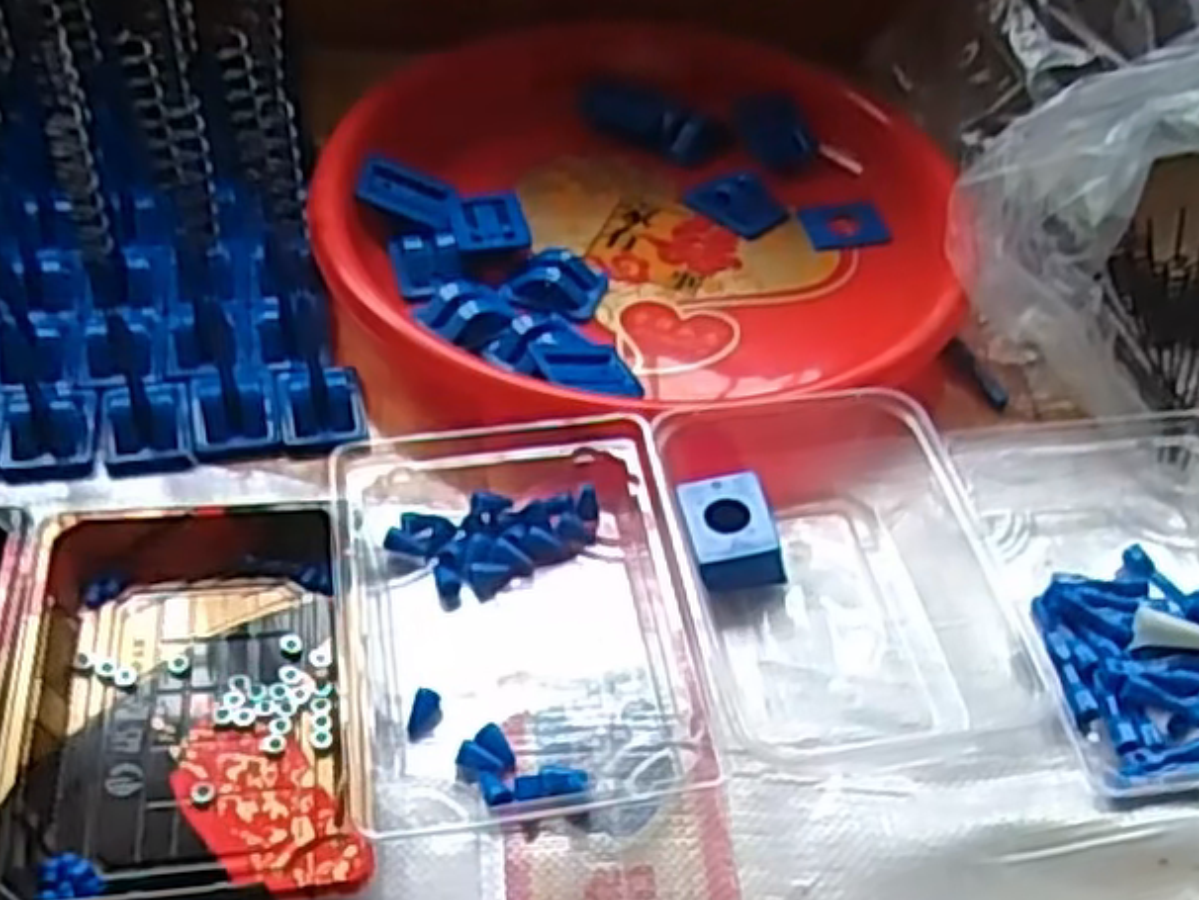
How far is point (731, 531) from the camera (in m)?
0.476
